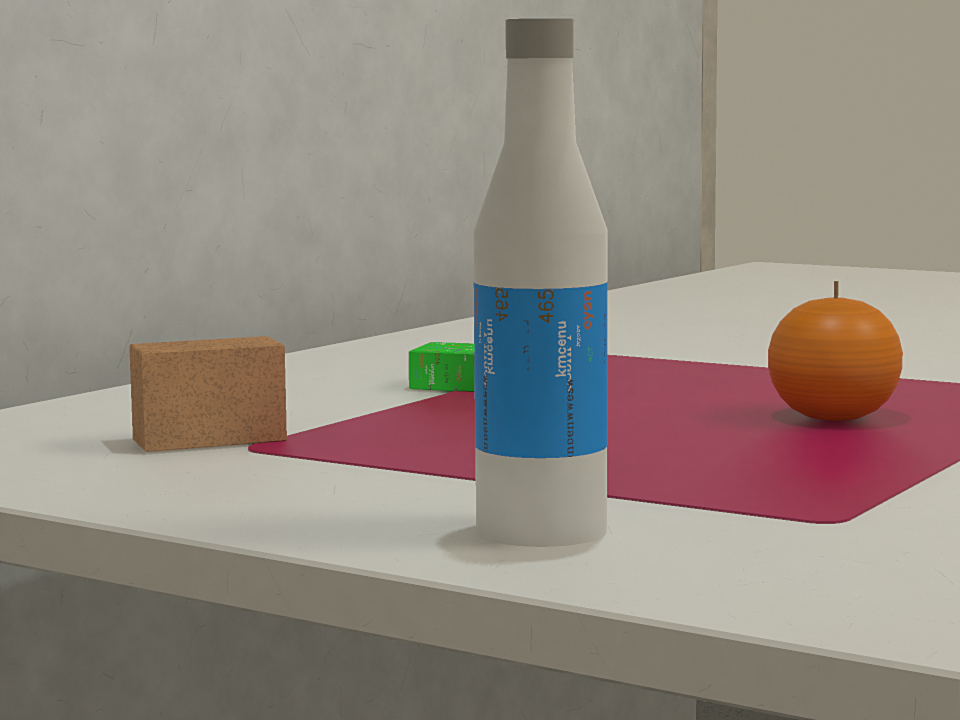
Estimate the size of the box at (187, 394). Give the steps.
Physical size ≈ 8.6 cm
Edges: (131, 398), (285, 389)
Size in pixels = √((285 − 131)² + (398 − 389)²) = 154 px
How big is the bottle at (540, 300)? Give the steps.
Physical size ≈ 23.1 cm
Edges: (538, 18), (542, 546)
Size in pixels = √((542 − 538)² + (546 − 18)²) = 528 px
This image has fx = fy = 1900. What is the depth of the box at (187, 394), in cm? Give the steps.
Distance from the camera = focal length × physical size ÷ size in pixels = 1900 × 8.6 ÷ 154 = 106.1 cm
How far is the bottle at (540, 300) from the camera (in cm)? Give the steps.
Distance from the camera = focal length × physical size ÷ size in pixels = 1900 × 23.1 ÷ 528 = 83.1 cm
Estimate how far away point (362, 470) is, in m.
1.008
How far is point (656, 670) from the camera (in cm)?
73.0
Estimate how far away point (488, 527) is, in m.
0.854
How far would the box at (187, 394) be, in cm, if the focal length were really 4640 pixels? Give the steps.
Distance from the camera = focal length × physical size ÷ size in pixels = 4640 × 8.6 ÷ 154 = 259.1 cm
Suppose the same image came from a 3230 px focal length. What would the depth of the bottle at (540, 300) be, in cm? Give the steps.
Distance from the camera = focal length × physical size ÷ size in pixels = 3230 × 23.1 ÷ 528 = 141.3 cm
